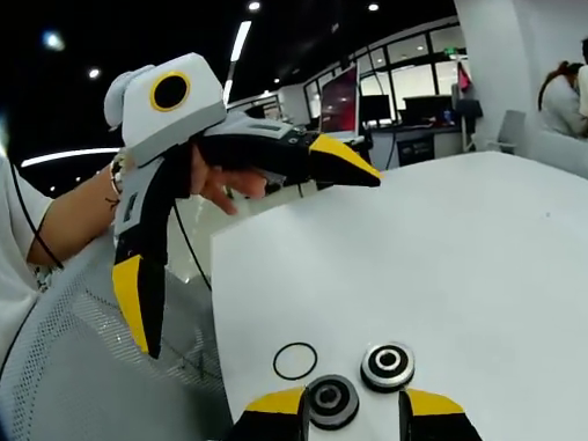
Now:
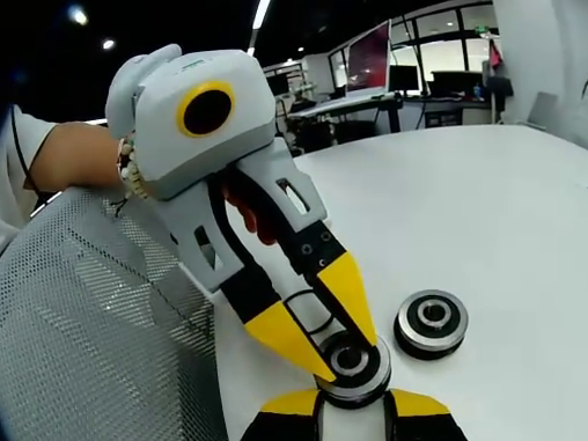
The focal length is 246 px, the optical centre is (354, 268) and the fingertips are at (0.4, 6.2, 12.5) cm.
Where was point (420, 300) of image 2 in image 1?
[377, 350]
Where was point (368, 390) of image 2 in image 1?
[341, 418]
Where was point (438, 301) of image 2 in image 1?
[391, 350]
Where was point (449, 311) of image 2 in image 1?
[399, 358]
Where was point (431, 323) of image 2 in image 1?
[385, 367]
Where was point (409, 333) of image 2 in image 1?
[370, 376]
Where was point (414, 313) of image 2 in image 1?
[373, 360]
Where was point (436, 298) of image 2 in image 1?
[390, 347]
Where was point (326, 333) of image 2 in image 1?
[311, 378]
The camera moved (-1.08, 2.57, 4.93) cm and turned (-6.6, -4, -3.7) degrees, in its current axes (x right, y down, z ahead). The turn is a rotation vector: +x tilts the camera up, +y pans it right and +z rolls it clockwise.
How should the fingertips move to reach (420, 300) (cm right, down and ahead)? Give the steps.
Match in image 1: (377, 350)
Lens distortion: small
With the camera's turn undone = (377, 350) rotated by (6.6, 4, 3.7) degrees = (389, 322)
Disparity in x = 389 − 420 = -31 px
Pixels from centre = 389 − 354 = 35 px
Depth = (focal length × move right − pixels from centre × move ahead) / disparity = (246 × (-1.08) − 35 × 4.93) / (-31) = (-265.68 − 172.55) / (-31) = -438.23 / (-31) = 14.1 cm
Right of the camera = (x − centre x) × depth / focal length = (420 − 354) × 14.1 / 246 = 3.8 cm
Down from the camera = (y − centre y) × depth / focal length = (300 − 268) × 14.1 / 246 = 1.8 cm
From the fingertips = (right, down, depth) − fingertips = (3.8, 1.8, 14.1) − (0.4, 6.2, 12.5) = (3.4, -4.4, 1.6) cm
Between the fingers? no
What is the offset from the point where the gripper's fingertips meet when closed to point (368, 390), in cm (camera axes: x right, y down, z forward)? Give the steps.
Match in image 1: (341, 418)
Lens distortion: too large to triangulate
Depth ≈ 11.2 cm
Right of the camera ≈ 0.7 cm
Down from the camera ≈ 6.1 cm
From the fingertips = (right, down, depth) − fingertips = (0.7, 6.1, 11.2) − (0.4, 6.2, 12.5) = (0.3, -0.1, -1.3) cm
Between the fingers? yes
